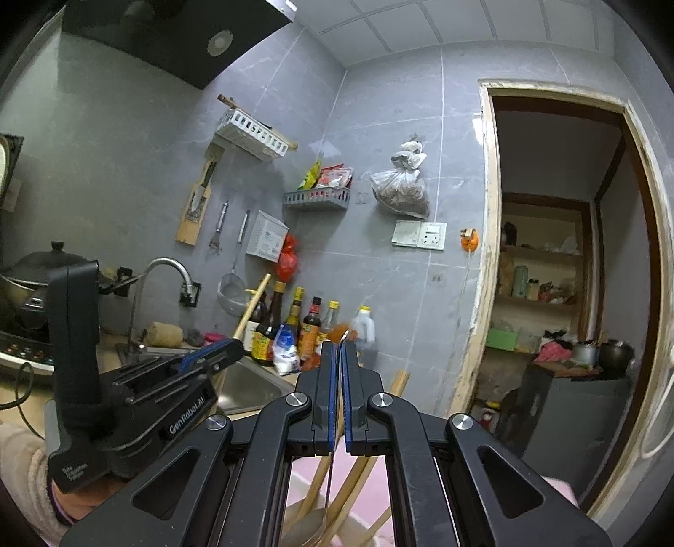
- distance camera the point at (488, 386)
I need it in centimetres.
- Around 153.4 cm.
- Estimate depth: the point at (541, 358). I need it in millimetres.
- Around 1187 mm.
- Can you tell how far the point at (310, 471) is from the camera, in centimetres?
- Around 29.8 cm.
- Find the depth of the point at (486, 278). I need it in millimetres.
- Around 648 mm.
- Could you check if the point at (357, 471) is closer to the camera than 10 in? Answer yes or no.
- Yes.
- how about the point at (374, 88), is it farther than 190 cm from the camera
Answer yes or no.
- No.
